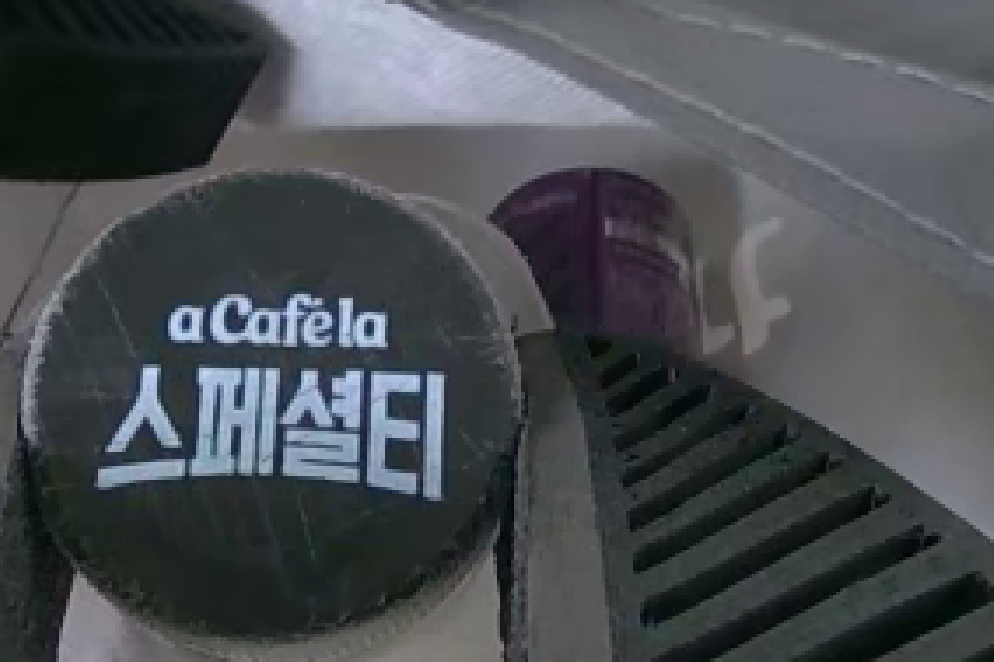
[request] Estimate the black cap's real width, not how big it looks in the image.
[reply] 3.7 cm.
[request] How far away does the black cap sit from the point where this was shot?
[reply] 10.4 cm.
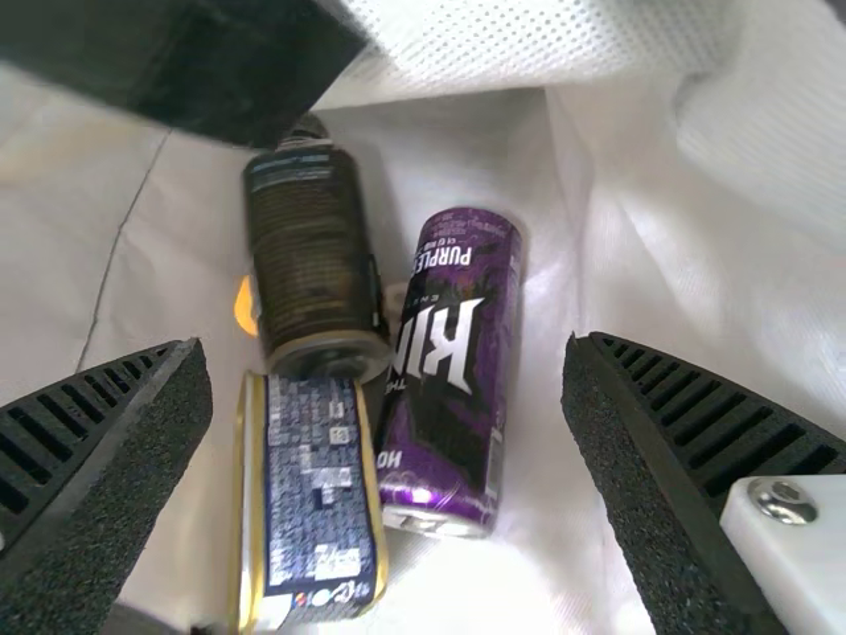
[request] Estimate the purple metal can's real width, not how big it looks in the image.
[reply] 5.0 cm.
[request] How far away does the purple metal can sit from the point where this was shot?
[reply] 20.4 cm.
